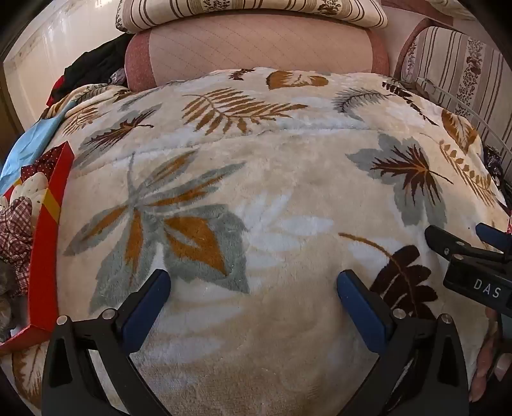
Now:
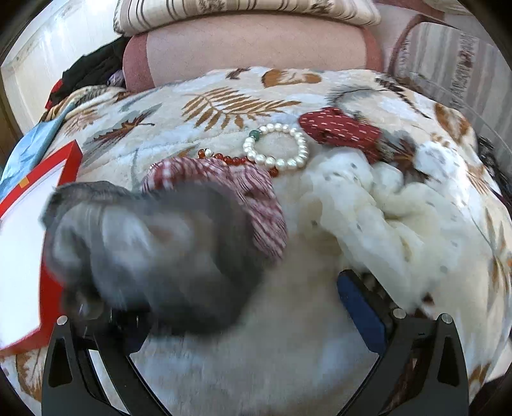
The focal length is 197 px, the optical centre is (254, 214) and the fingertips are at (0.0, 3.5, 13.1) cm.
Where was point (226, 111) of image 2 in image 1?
[228, 114]
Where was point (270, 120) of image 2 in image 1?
[275, 124]
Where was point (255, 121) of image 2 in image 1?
[259, 125]
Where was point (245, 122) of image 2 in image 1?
[248, 126]
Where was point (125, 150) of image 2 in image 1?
[122, 154]
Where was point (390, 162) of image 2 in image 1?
[399, 172]
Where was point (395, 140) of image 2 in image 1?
[403, 148]
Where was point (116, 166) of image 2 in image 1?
[111, 170]
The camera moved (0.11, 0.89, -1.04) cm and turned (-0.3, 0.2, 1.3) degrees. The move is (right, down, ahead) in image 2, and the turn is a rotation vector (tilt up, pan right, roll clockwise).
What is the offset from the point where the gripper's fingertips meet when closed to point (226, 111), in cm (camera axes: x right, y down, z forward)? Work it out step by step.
Match in image 1: (228, 114)
Lens distortion: too large to triangulate
Depth by eye ≈ 22.5 cm
Right of the camera ≈ -3.6 cm
Down from the camera ≈ -13.1 cm
From the fingertips = (right, down, depth) - fingertips = (-3.6, -13.1, 22.5) - (0.0, 3.5, 13.1) = (-3.6, -16.6, 9.4) cm
Between the fingers? no
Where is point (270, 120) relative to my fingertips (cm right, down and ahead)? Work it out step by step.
Match in image 1: (275, 124)
Lens distortion: small
With the camera's turn undone = (275, 124) rotated by (0.3, -0.2, -1.3) degrees = (272, 122)
Parallax in x = 272 - 270 = 2 px, too small to triangulate
Depth by eye ≈ 20.4 cm
Right of the camera ≈ 1.7 cm
Down from the camera ≈ -10.6 cm
From the fingertips = (right, down, depth) - fingertips = (1.7, -10.6, 20.4) - (0.0, 3.5, 13.1) = (1.7, -14.1, 7.3) cm
Between the fingers? no
